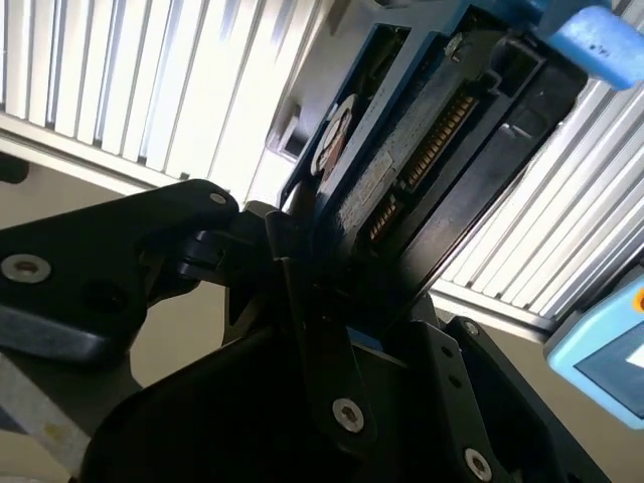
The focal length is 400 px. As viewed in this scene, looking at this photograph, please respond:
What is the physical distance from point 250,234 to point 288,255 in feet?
0.042

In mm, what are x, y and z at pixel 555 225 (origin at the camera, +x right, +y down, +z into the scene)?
(238, -14, 399)

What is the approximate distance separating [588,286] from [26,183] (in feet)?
4.897

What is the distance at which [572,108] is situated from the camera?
0.277ft

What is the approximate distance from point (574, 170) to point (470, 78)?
0.345 m

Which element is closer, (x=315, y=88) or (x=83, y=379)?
(x=83, y=379)

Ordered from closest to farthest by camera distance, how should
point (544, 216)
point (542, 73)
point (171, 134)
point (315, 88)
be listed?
point (542, 73) → point (315, 88) → point (171, 134) → point (544, 216)

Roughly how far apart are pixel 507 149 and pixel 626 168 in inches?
14.62

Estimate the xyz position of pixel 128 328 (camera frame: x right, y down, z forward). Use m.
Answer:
(-0.032, 0.015, 0.066)

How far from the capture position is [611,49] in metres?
0.074

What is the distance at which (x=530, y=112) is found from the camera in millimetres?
86

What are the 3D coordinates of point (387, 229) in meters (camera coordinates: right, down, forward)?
(0.018, -0.003, 0.106)

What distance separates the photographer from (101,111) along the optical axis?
0.349m

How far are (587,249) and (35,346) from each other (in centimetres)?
47.7

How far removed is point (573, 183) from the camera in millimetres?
375

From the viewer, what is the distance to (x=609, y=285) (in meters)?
0.438

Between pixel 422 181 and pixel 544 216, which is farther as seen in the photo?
pixel 544 216

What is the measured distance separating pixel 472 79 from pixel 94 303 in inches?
3.52

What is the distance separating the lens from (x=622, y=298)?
395mm

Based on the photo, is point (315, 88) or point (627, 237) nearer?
point (315, 88)

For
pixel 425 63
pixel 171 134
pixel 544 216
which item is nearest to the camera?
pixel 425 63

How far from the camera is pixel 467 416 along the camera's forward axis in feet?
0.260

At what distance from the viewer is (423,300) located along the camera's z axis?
124 millimetres
